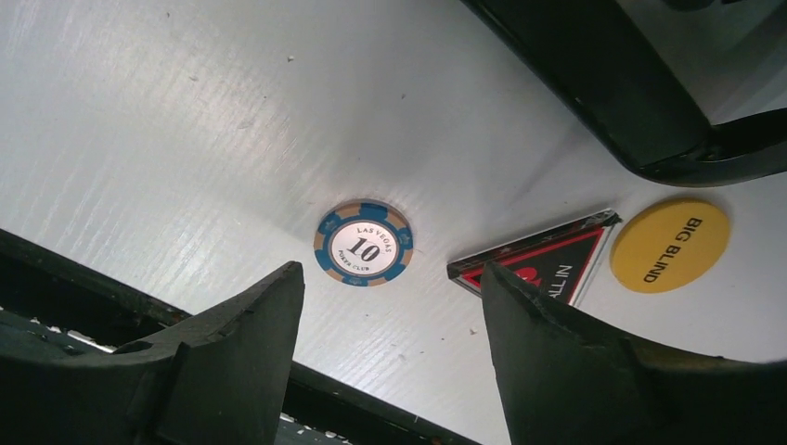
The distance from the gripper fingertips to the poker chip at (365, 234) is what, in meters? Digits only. 0.02
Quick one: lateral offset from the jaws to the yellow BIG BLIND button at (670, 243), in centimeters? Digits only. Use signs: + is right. +12
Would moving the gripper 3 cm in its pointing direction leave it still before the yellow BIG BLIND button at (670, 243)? No.
